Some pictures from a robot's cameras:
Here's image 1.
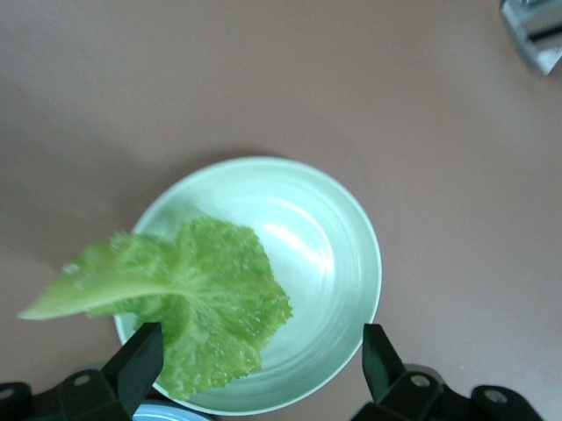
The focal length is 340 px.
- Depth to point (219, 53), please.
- Roughly 23.7 centimetres.
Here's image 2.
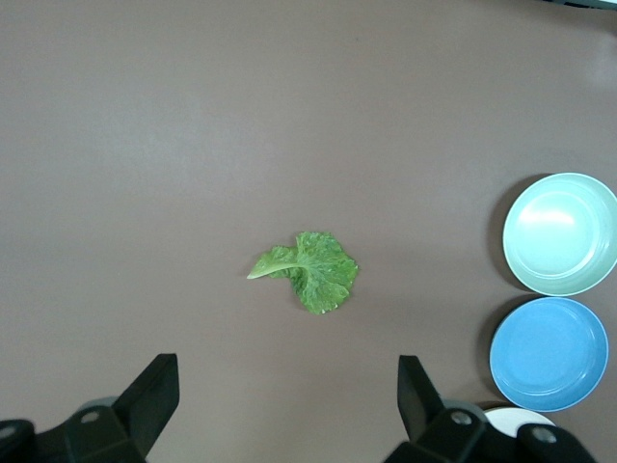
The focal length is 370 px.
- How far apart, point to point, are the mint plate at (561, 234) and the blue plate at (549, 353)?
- About 20.4 centimetres, straight-line.
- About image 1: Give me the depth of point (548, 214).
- It's 35.2 centimetres away.
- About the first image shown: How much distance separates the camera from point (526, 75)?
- Approximately 31.3 centimetres.
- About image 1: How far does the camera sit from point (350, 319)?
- 28.7 centimetres from the camera.
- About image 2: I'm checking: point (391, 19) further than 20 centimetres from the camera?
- Yes.
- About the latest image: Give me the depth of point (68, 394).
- About 62.7 centimetres.
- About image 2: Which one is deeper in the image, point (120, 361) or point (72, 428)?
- It's point (120, 361).
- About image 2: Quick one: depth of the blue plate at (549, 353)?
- Approximately 62.8 centimetres.
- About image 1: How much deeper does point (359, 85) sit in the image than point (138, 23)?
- 5.0 centimetres more distance.
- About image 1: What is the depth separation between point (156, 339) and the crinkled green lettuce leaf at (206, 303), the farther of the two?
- by 9.7 centimetres
